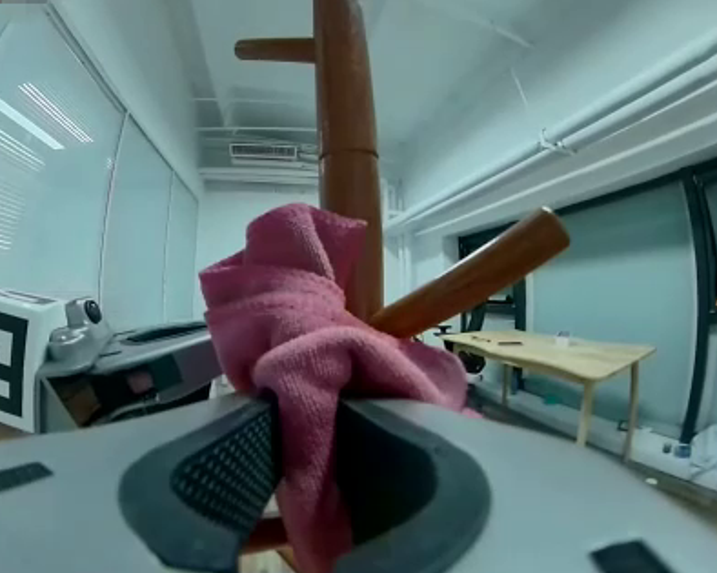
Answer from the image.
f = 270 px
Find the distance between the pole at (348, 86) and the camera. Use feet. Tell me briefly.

About 0.4 feet.

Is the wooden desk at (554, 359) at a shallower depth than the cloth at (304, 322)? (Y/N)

N

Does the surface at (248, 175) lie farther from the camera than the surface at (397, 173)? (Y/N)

N

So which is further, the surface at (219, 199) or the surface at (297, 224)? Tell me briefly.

The surface at (219, 199), by depth.

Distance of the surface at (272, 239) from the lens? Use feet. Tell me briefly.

About 0.4 feet from the camera.

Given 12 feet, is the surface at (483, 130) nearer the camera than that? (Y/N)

Y

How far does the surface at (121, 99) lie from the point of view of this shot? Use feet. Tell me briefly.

Estimated at 4.0 feet.

